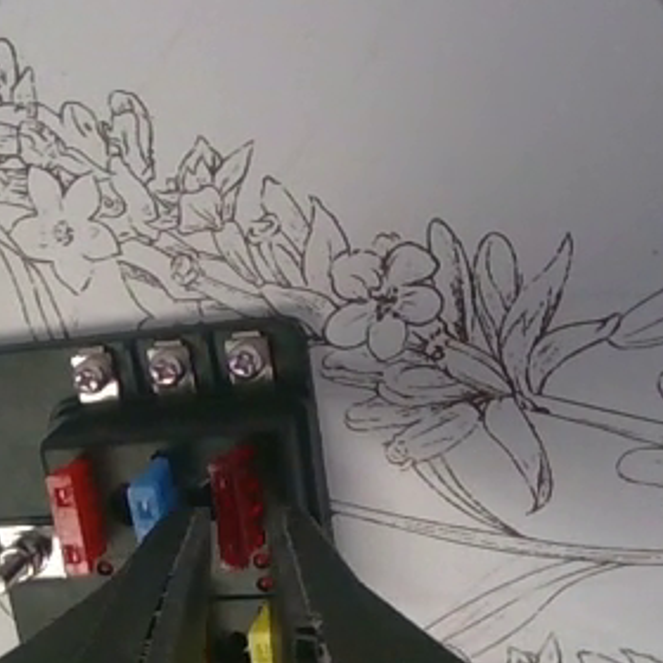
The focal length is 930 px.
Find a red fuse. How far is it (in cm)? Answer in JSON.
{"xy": [72, 484], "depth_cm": 16.3}
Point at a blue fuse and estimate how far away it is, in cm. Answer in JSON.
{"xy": [152, 493], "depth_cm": 15.8}
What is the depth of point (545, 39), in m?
0.15
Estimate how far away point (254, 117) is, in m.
0.16
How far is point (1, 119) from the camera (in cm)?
17.3
